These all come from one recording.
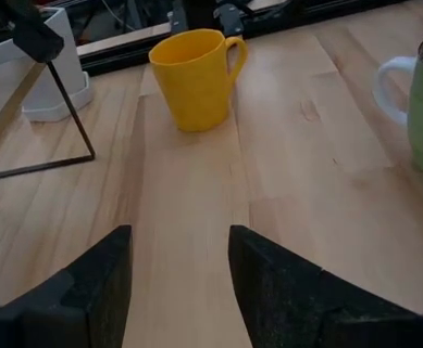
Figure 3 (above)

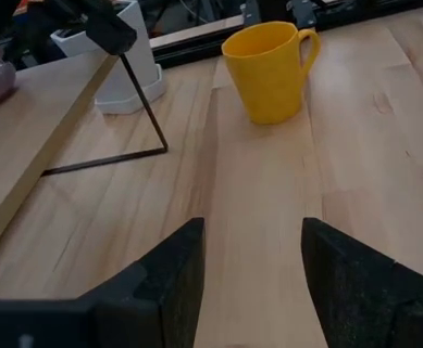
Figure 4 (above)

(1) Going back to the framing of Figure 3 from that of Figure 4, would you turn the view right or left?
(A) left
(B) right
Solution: B
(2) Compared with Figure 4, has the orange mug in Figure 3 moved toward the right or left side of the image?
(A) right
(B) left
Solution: B
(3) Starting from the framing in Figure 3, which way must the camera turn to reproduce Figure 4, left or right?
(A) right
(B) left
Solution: B
